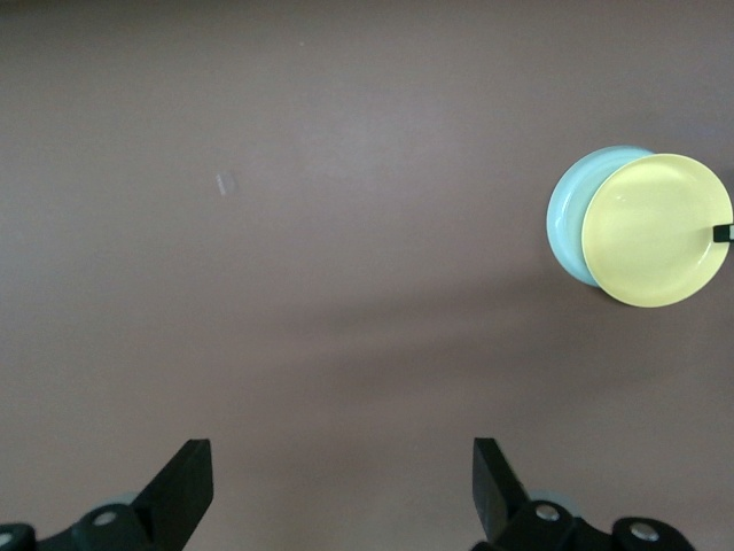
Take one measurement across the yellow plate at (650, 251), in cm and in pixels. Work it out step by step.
Actual size ~ 17.5 cm
Edges: (647, 306), (665, 154)
Size in the image = sqrt((665 - 647)**2 + (306 - 154)**2) = 153 px
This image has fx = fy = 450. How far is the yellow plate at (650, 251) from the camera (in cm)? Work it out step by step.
Depth = focal length * actual size / size in the image = 450 * 17.5 / 153 = 51.5 cm
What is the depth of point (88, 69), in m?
0.559
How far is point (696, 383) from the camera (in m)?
0.597
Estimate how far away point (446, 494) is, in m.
0.639
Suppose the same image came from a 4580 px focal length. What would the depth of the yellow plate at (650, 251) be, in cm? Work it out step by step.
Depth = focal length * actual size / size in the image = 4580 * 17.5 / 153 = 523.9 cm
